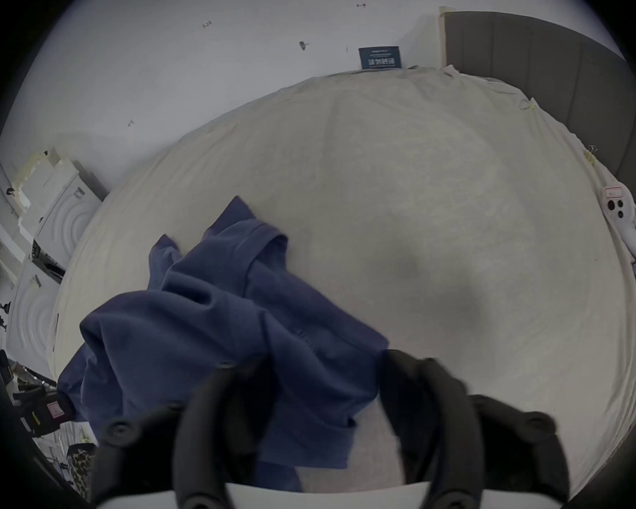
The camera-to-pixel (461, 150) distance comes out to 19 centimetres.
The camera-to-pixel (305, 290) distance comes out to 15 centimetres.
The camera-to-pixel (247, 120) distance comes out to 45 centimetres.
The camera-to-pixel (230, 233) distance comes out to 19 centimetres.
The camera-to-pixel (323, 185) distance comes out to 21 centimetres.
